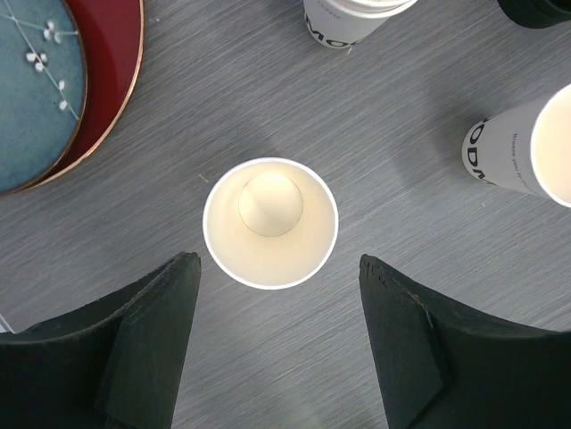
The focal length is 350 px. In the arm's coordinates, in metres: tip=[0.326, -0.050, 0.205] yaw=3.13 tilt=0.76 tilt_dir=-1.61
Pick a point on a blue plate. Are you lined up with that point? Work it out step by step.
Blue plate: at (42, 63)
Going straight down, the gripper lands at: (275, 212)
Offset right in the image ~ -0.198 m
Offset up in the image ~ 0.131 m
Image right, in the arm's axes = (cos(yaw), sin(yaw)) = (cos(3.13), sin(3.13)) = (-1.000, 0.012)
Image up, in the arm's axes = (-sin(yaw), cos(yaw)) = (-0.012, -1.000)
Move = offset right * image right + offset up * image up = -0.198 * (-1.000, 0.012) + 0.131 * (-0.012, -1.000) = (0.196, -0.133) m
Target = tip + move = (0.326, -0.050) + (0.196, -0.133) = (0.522, -0.183) m
Length of the move = sqrt(0.196**2 + (-0.133)**2) = 0.237 m
Lined up (within 0.02 m)? 0.237 >= 0.02, so no
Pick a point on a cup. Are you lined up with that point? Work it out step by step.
Cup: at (270, 219)
Going straight down, the gripper lands at: (275, 212)
Offset right in the image ~ -0.005 m
Offset up in the image ~ -0.007 m
Image right, in the arm's axes = (cos(yaw), sin(yaw)) = (cos(3.13), sin(3.13)) = (-1.000, 0.012)
Image up, in the arm's axes = (-sin(yaw), cos(yaw)) = (-0.012, -1.000)
Move = offset right * image right + offset up * image up = -0.005 * (-1.000, 0.012) + (-0.007) * (-0.012, -1.000) = (0.005, 0.007) m
Target = tip + move = (0.326, -0.050) + (0.005, 0.007) = (0.331, -0.043) m
Length of the move = sqrt(0.005**2 + 0.007**2) = 0.009 m
Lined up (within 0.02 m)? 0.009 < 0.02, so yes
